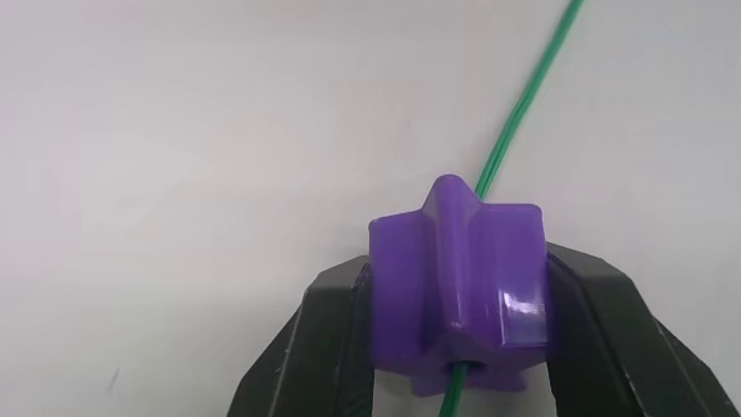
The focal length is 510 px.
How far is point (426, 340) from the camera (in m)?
0.082
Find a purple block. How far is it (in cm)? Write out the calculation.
Position in the image: (457, 263)
Opposite edges: (454, 175), (462, 361)
Size in pixels = sqrt((462 - 454)^2 + (361 - 175)^2) = 186 px
Real size: about 3.1 cm
Depth = focal length * real size / size in pixels = 510 * 3.1 / 186 = 8.5 cm
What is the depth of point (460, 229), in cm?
8.3
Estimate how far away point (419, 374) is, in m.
0.099
